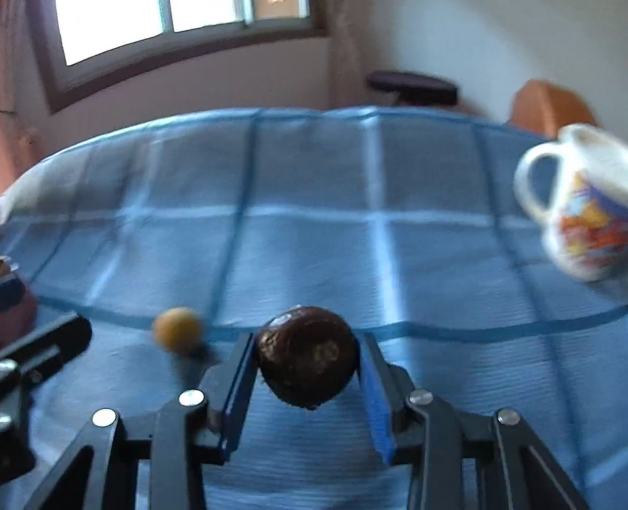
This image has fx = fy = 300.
1. is pixel x=393, y=119 further away than 20 centimetres from cam
True or false?
true
2. is pixel x=184, y=320 further away than 35 centimetres from cam
True or false?
false
3. is pixel x=203, y=323 further away than 20 centimetres from cam
True or false?
false
4. is pixel x=506, y=476 further away than 1.7 centimetres from cam
True or false?
true
5. is pixel x=254, y=453 further away than 7.6 centimetres from cam
True or false?
true
6. is pixel x=389, y=122 further away than 10 centimetres from cam
True or false?
true
